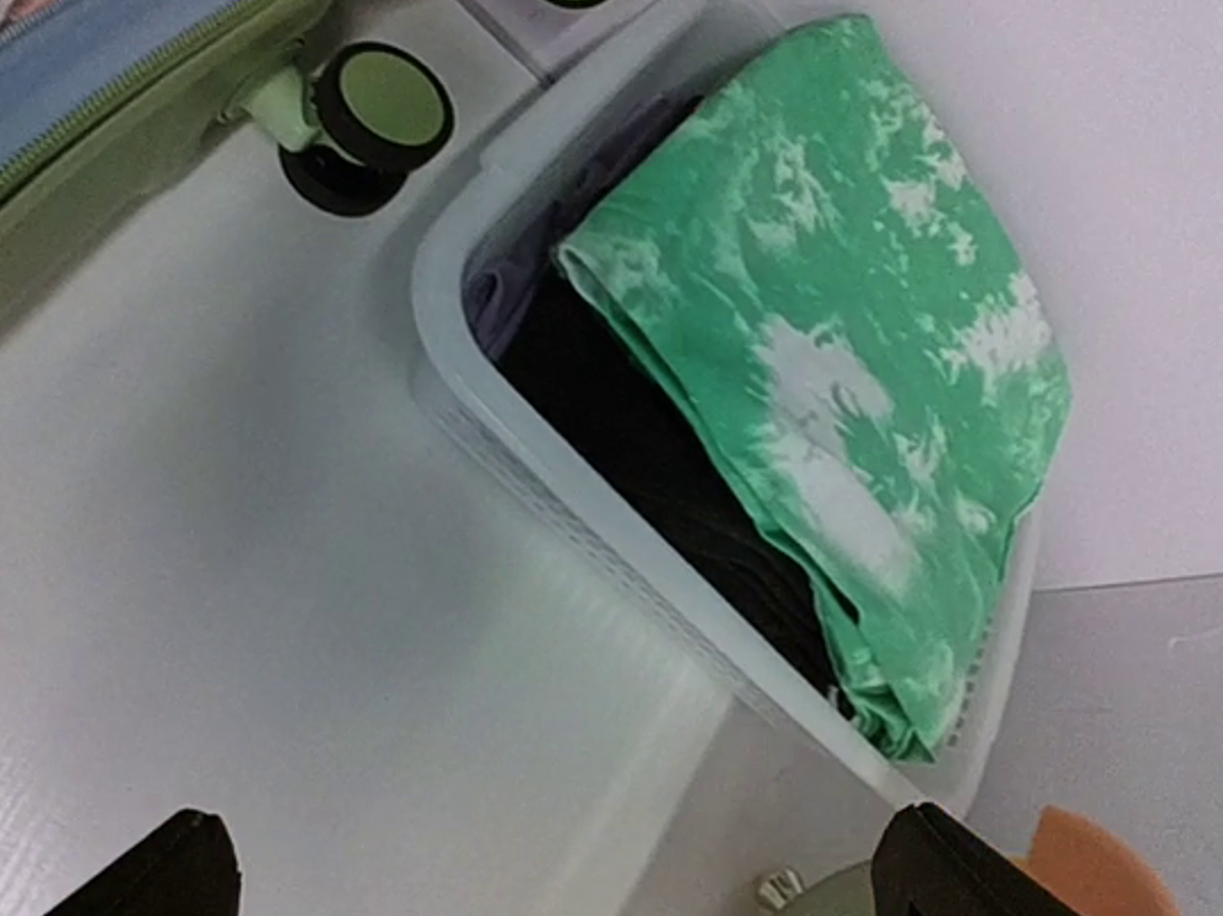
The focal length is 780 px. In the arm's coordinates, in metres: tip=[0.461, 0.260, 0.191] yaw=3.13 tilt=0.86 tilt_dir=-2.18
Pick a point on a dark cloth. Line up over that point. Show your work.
Dark cloth: pixel (626, 421)
Where the gripper would land: (259, 721)
Offset right in the picture ~ 0.098 m
Offset up in the picture ~ 0.100 m
Picture right, in the arm's axes = (cos(yaw), sin(yaw)) = (cos(3.13), sin(3.13)) = (-1.000, 0.012)
Picture up, in the arm's axes = (-sin(yaw), cos(yaw)) = (-0.012, -1.000)
Move = offset right * picture right + offset up * picture up = 0.098 * (-1.000, 0.012) + 0.100 * (-0.012, -1.000) = (-0.099, -0.099) m
Goal = tip + move = (0.461, 0.260) + (-0.099, -0.099) = (0.362, 0.161) m
Distance to move = sqrt((-0.099)**2 + (-0.099)**2) = 0.140 m
Lined up already (within 0.02 m)? 0.140 >= 0.02, so no
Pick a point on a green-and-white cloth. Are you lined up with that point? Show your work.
Green-and-white cloth: pixel (830, 310)
Where the gripper would land: (259, 721)
Offset right in the picture ~ 0.180 m
Offset up in the picture ~ 0.151 m
Picture right, in the arm's axes = (cos(yaw), sin(yaw)) = (cos(3.13), sin(3.13)) = (-1.000, 0.012)
Picture up, in the arm's axes = (-sin(yaw), cos(yaw)) = (-0.012, -1.000)
Move = offset right * picture right + offset up * picture up = 0.180 * (-1.000, 0.012) + 0.151 * (-0.012, -1.000) = (-0.182, -0.149) m
Goal = tip + move = (0.461, 0.260) + (-0.182, -0.149) = (0.279, 0.111) m
Distance to move = sqrt((-0.182)**2 + (-0.149)**2) = 0.235 m
Lined up (within 0.02 m)? 0.235 >= 0.02, so no
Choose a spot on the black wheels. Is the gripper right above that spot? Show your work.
Black wheels: pixel (380, 107)
Where the gripper would land: (259, 721)
Offset right in the picture ~ 0.016 m
Offset up in the picture ~ 0.215 m
Picture right, in the arm's axes = (cos(yaw), sin(yaw)) = (cos(3.13), sin(3.13)) = (-1.000, 0.012)
Picture up, in the arm's axes = (-sin(yaw), cos(yaw)) = (-0.012, -1.000)
Move = offset right * picture right + offset up * picture up = 0.016 * (-1.000, 0.012) + 0.215 * (-0.012, -1.000) = (-0.019, -0.215) m
Goal = tip + move = (0.461, 0.260) + (-0.019, -0.215) = (0.442, 0.045) m
Distance to move = sqrt((-0.019)**2 + (-0.215)**2) = 0.216 m
Lined up (within 0.02 m)? 0.216 >= 0.02, so no
